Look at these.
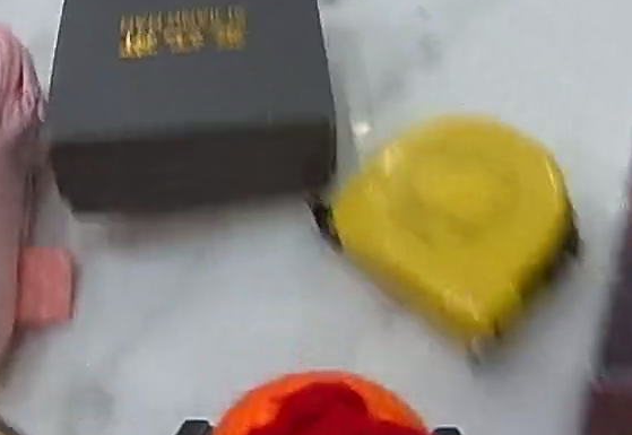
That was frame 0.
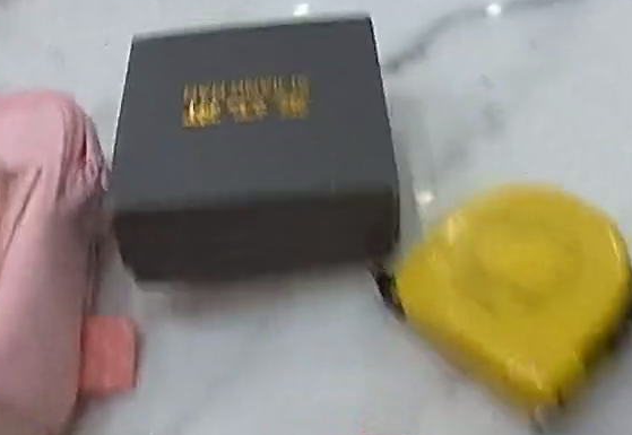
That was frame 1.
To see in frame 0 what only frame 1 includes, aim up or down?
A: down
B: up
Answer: B
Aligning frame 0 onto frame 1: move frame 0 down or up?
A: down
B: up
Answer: A
